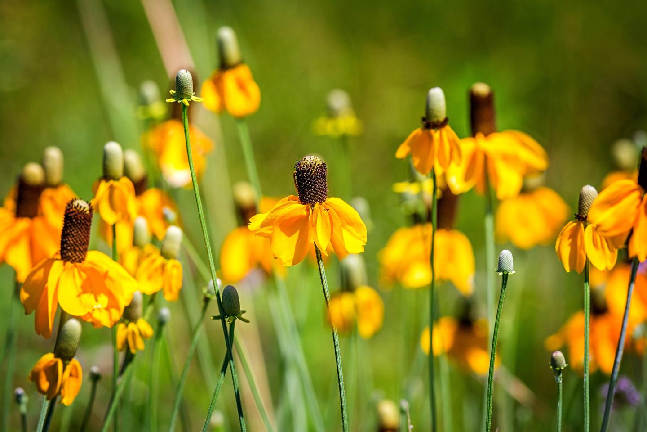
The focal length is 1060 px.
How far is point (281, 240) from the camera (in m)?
0.313
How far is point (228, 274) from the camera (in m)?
0.445
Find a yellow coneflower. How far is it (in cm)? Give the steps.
Location: (77, 278)
Opposite edges: (48, 337), (90, 204)
Apparent size = √((90 − 48)² + (337 − 204)²) = 139 px
Real size ≈ 4.2 cm
Distance from the camera = focal length × real size ÷ apparent size = 1060 × 4.2 ÷ 139 = 32.0 cm
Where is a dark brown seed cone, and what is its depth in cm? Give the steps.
Location: (76, 231)
Opposite edges: (72, 262), (80, 200)
Apparent size = √((80 − 72)² + (262 − 200)²) = 63 px
Real size ≈ 2.0 cm
Distance from the camera = focal length × real size ÷ apparent size = 1060 × 2.0 ÷ 63 = 33.7 cm
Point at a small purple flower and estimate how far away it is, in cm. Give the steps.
Location: (622, 393)
Opposite edges: (600, 389), (640, 397)
Apparent size = √((640 − 600)² + (397 − 389)²) = 41 px
Real size ≈ 1.7 cm
Distance from the camera = focal length × real size ÷ apparent size = 1060 × 1.7 ÷ 41 = 44.0 cm
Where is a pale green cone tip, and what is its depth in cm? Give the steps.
Location: (68, 340)
Opposite edges: (61, 359), (75, 318)
Apparent size = √((75 − 61)² + (359 − 318)²) = 43 px
Real size ≈ 1.3 cm
Distance from the camera = focal length × real size ÷ apparent size = 1060 × 1.3 ÷ 43 = 32.0 cm
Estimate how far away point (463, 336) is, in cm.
48.0
